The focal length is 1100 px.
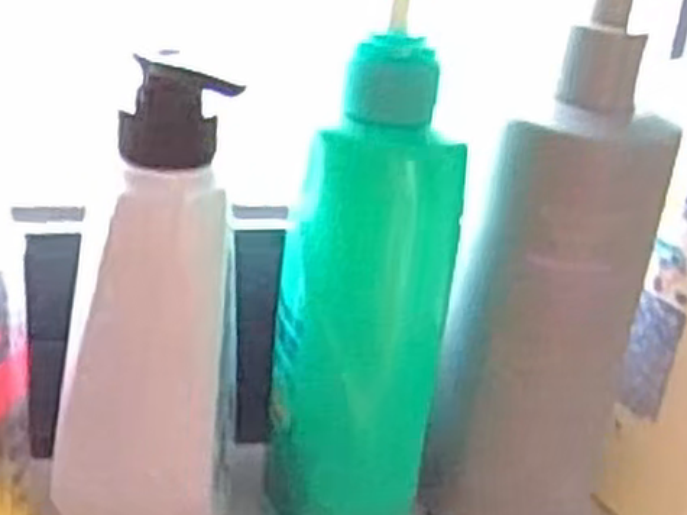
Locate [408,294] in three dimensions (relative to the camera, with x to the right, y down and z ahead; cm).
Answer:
(2.3, 1.3, 40.0)

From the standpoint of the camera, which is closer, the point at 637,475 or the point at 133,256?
the point at 133,256

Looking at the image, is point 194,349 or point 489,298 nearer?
point 194,349

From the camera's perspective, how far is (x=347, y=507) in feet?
1.417

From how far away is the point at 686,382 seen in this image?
46.2cm

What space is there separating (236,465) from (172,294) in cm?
11.1

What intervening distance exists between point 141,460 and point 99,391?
3.0cm

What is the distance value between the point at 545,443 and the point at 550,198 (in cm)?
10.7

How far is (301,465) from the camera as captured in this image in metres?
0.432

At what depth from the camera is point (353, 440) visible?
0.422 metres

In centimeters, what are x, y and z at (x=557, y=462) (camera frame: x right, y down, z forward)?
(8.9, 8.5, 46.5)

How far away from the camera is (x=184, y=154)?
14.60 inches

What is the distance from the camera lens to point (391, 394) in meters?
0.413

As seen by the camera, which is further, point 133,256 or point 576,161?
point 576,161

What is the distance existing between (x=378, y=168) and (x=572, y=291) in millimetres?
103

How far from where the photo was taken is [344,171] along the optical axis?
39.3 cm

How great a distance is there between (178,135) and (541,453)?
0.678 feet

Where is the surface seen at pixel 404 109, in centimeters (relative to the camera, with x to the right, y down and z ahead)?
(2.1, -5.1, 38.2)

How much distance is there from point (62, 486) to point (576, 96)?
0.773 ft

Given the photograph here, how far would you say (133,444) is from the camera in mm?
391

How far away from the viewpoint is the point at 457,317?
452 millimetres

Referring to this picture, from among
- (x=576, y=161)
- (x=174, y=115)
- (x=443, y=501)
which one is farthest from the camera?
(x=443, y=501)

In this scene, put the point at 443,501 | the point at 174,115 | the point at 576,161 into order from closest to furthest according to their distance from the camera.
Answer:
the point at 174,115
the point at 576,161
the point at 443,501
